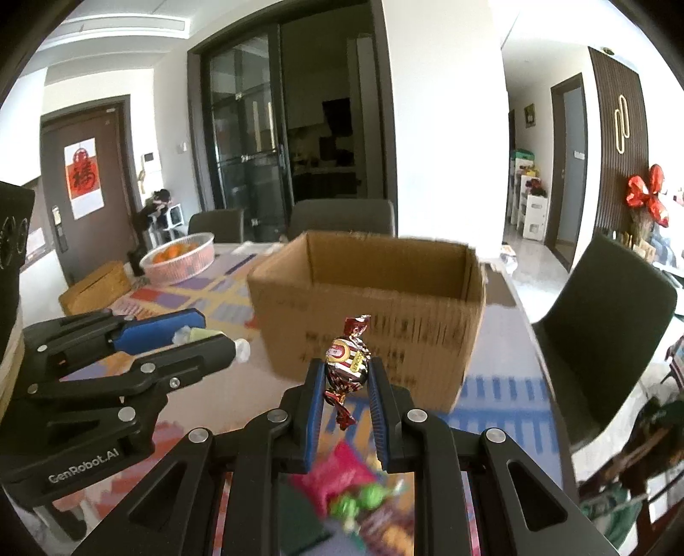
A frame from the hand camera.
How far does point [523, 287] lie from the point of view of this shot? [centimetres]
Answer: 184.8 centimetres
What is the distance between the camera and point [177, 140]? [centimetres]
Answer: 158.1 centimetres
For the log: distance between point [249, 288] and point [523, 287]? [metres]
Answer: 2.243 metres
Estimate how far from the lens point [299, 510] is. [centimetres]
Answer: 17.2 centimetres
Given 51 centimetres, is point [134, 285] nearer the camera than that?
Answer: no
